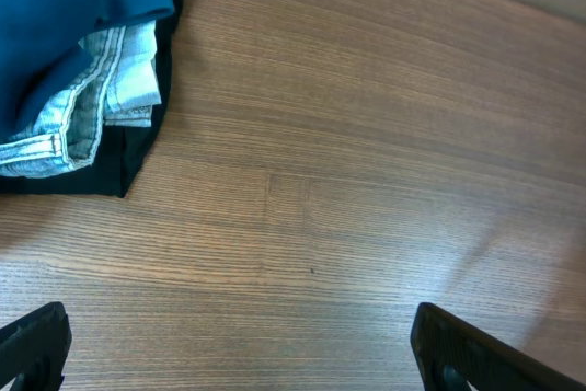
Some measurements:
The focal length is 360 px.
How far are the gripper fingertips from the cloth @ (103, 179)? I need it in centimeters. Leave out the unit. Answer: 18.7
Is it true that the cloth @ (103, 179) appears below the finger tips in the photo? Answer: no
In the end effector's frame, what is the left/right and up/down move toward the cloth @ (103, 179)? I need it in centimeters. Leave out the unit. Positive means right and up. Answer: (-9.8, -2.7)
